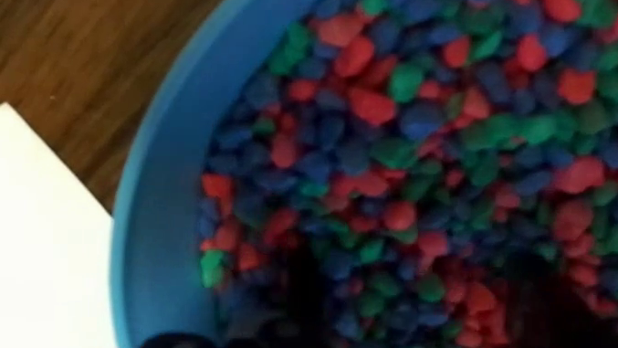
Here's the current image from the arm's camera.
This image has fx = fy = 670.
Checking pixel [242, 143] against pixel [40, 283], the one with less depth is pixel [242, 143].
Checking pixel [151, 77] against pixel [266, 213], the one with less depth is pixel [266, 213].
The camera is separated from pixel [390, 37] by 129 mm.
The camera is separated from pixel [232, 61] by 122 mm.
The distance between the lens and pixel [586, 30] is 130 mm.
